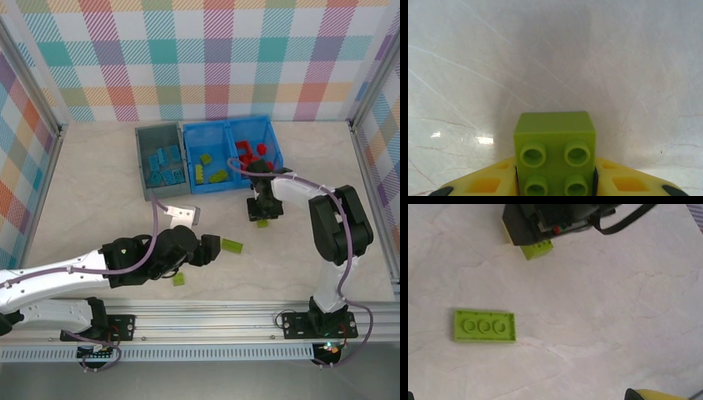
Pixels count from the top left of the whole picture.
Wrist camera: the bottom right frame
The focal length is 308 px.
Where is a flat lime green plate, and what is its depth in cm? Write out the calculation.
Position in the image: (484, 326)
Opposite edges: (453, 325), (515, 326)
Size in pixels = sqrt((515 - 453)^2 + (326 - 325)^2) = 62 px
Actual size ≈ 6.5 cm
Depth = focal length * actual size / size in pixels = 308 * 6.5 / 62 = 32.3 cm
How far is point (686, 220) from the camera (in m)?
0.557
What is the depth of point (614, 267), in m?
0.434
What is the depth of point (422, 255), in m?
0.325
